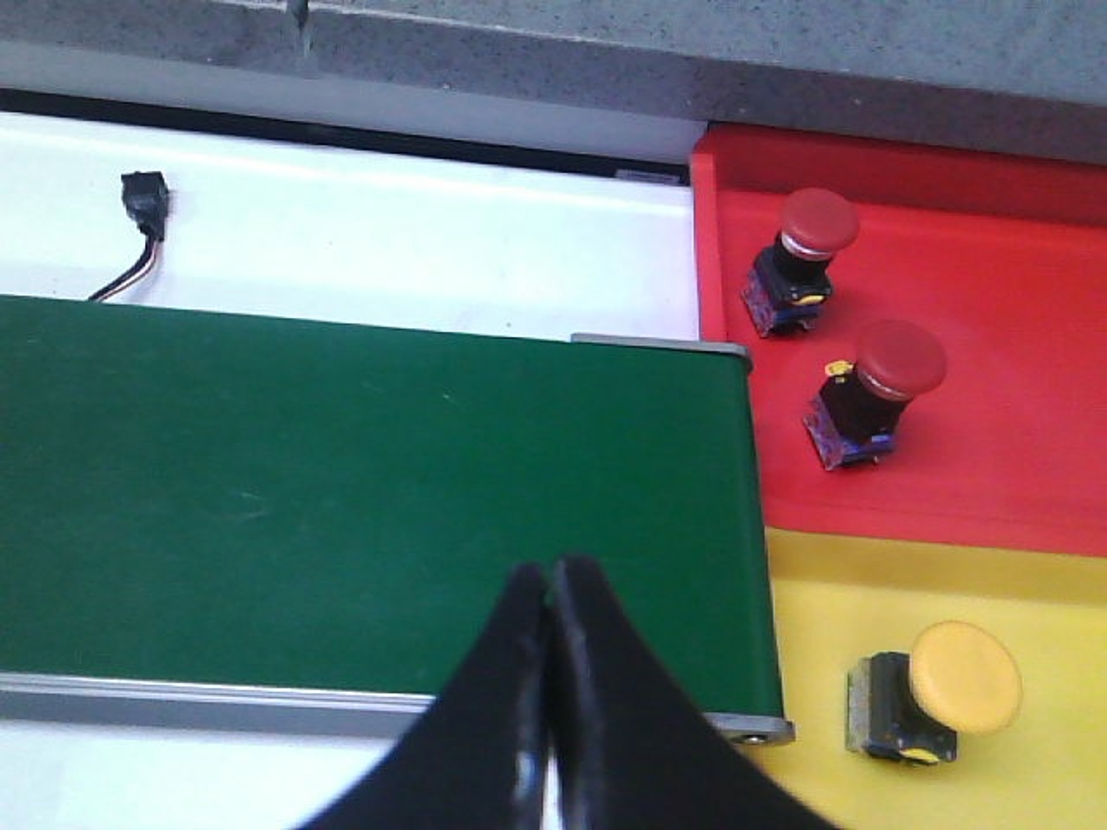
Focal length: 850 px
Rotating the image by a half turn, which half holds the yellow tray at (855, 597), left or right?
Left.
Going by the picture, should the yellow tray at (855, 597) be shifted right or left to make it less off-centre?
Left.
